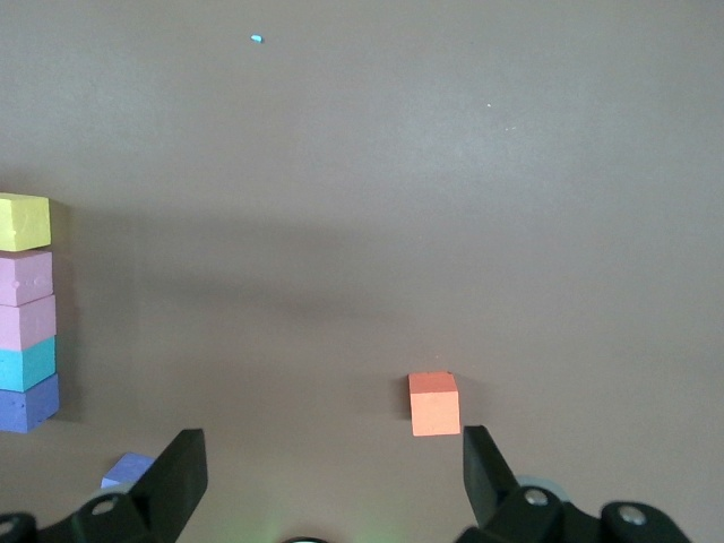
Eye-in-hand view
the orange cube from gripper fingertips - 0.41 metres
